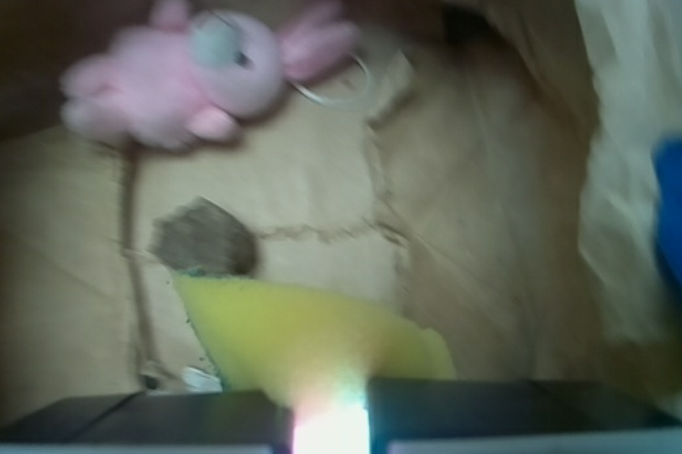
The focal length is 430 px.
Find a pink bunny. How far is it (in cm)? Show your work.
Pixel: (173, 83)
Endpoints: (208, 139), (211, 12)
Apparent span = sqrt((211 - 208)^2 + (139 - 12)^2) = 127 px
Physical span ≈ 4.4 cm
Depth = focal length * physical span / apparent span = 430 * 4.4 / 127 = 14.9 cm
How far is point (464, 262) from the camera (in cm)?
17.9
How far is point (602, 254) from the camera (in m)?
0.085
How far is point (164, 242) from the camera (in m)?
0.154
